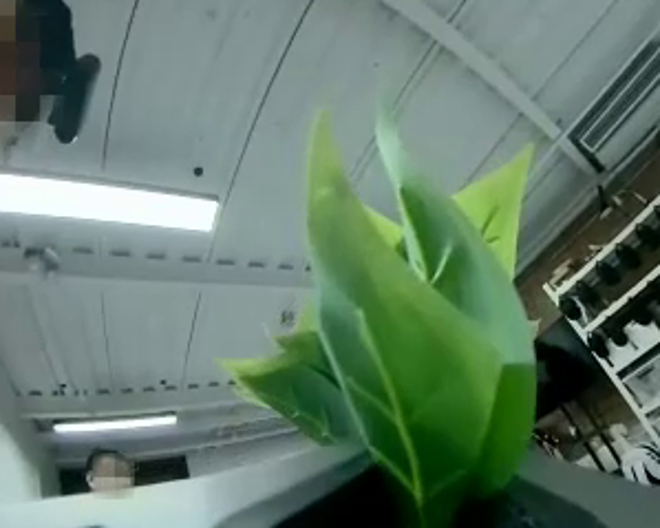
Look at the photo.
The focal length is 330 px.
Camera-to-spot at (168, 124) range?
[A] 0.84 m
[B] 3.51 m
[C] 7.20 m
[D] 1.71 m
[D]
Camera-to-spot at (524, 230) range?
[A] 3.41 m
[B] 5.74 m
[C] 1.20 m
[D] 2.02 m
[A]
Camera-to-spot at (517, 100) range?
[A] 6.95 m
[B] 1.91 m
[C] 3.64 m
[B]
Camera-to-spot at (360, 98) range?
[A] 1.88 m
[B] 8.44 m
[C] 17.88 m
[D] 3.99 m
[A]
Camera-to-spot at (228, 5) range?
[A] 1.37 m
[B] 2.30 m
[A]
Camera-to-spot at (614, 266) range?
[A] 1.40 m
[B] 2.09 m
[B]
